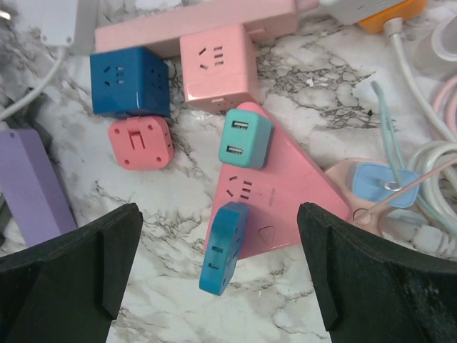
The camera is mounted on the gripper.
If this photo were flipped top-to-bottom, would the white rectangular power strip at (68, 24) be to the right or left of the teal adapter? left
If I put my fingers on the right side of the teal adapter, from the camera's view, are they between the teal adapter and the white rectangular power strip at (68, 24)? no
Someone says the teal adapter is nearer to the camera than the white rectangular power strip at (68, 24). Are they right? yes
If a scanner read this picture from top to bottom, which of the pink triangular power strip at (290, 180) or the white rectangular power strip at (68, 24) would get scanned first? the white rectangular power strip
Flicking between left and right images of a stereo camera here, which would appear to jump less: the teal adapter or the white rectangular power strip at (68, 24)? the white rectangular power strip
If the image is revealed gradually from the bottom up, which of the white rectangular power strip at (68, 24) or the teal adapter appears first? the teal adapter
